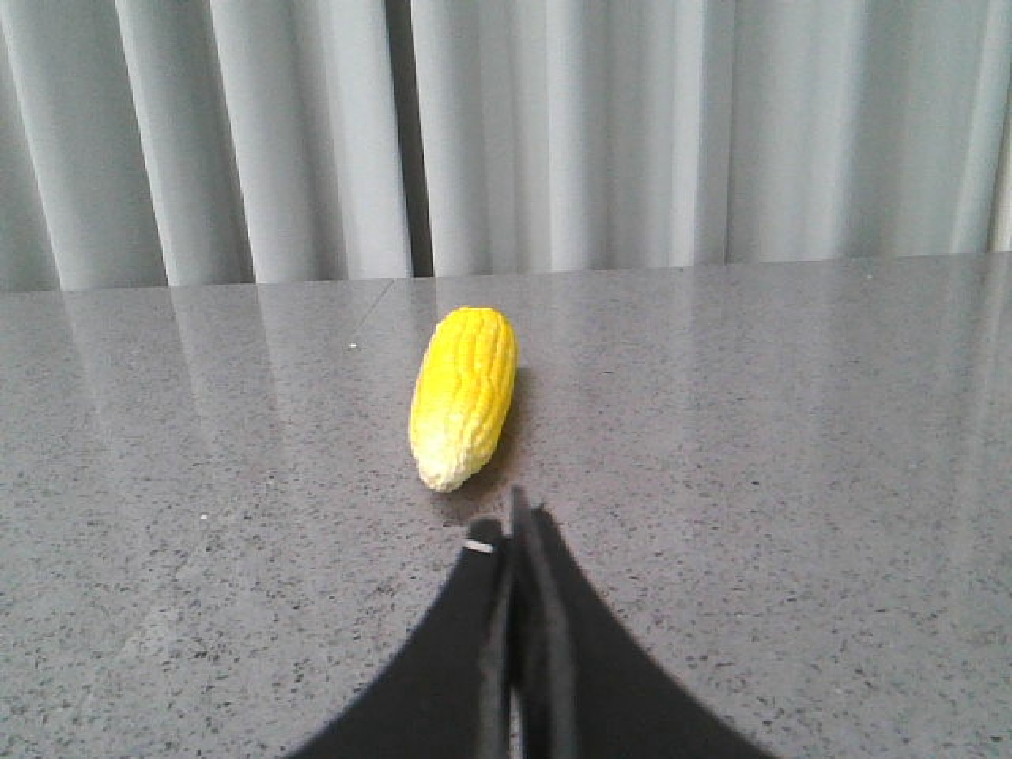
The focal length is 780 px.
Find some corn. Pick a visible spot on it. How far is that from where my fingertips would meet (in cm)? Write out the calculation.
Where the fingertips would meet: pixel (521, 574), depth ≈ 11.7 cm
Corn: pixel (464, 394), depth ≈ 35.7 cm
Ahead = object depth - fingertip depth = 35.7 - 11.7 = 24.0 cm
Right of the fingertips ≈ -2.0 cm
Down from the fingertips ≈ -1.7 cm
Straight-line distance = √(ahead² + right² + down²) = √(24.0² + (-2.0)² + (-1.7)²) = 24.1 cm
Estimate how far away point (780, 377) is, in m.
0.461
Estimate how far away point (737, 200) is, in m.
0.727
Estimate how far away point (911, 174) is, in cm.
70.7
